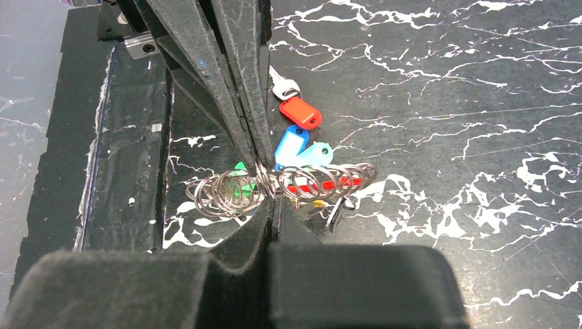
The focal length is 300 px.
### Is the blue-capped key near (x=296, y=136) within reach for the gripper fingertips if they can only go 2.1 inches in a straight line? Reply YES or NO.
NO.

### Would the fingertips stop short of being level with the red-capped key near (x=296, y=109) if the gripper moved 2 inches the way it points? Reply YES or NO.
YES.

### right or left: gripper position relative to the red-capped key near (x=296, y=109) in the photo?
Left.

